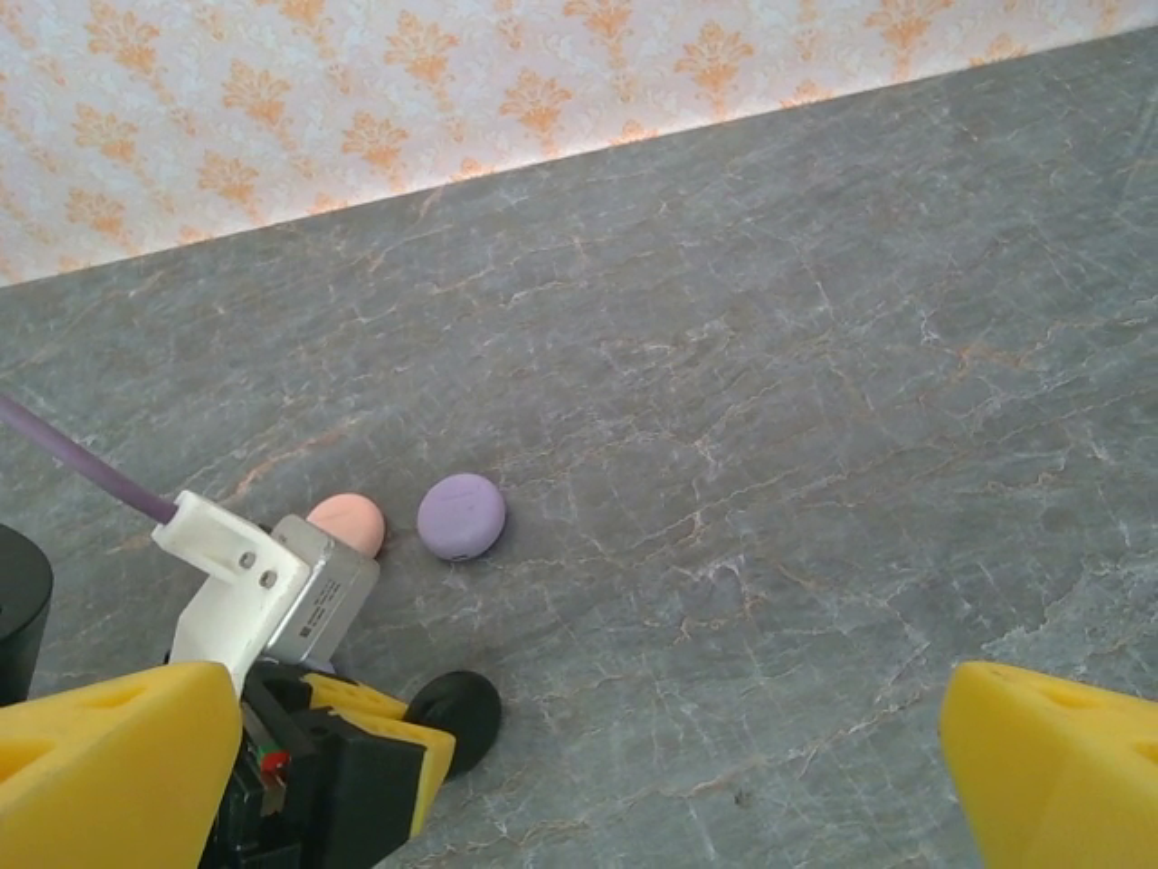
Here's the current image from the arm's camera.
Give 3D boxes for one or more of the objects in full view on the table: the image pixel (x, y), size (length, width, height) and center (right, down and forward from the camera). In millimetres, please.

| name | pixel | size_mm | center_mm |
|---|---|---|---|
| purple round macaron | [462, 516] | [46, 46, 20] | [-63, 48, 390] |

